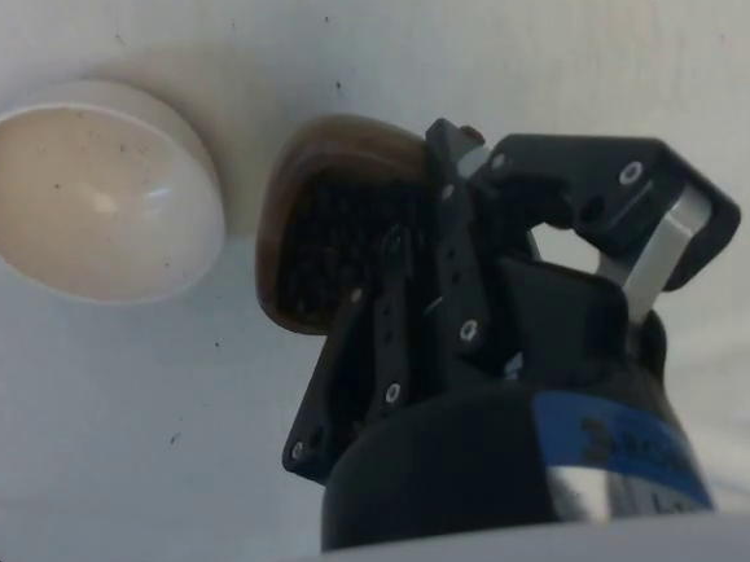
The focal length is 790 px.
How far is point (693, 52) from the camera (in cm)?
36.4
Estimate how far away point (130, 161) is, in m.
0.406
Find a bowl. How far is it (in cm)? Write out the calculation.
Position in the image: (90, 191)
Edge pixels: (7, 263), (193, 130)
Apparent span = √((193 - 7)² + (263 - 130)²) = 229 px
Physical span ≈ 11.6 cm
Distance from the camera = focal length · physical span / apparent span = 790 · 11.6 / 229 = 40.0 cm
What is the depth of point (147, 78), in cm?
37.7
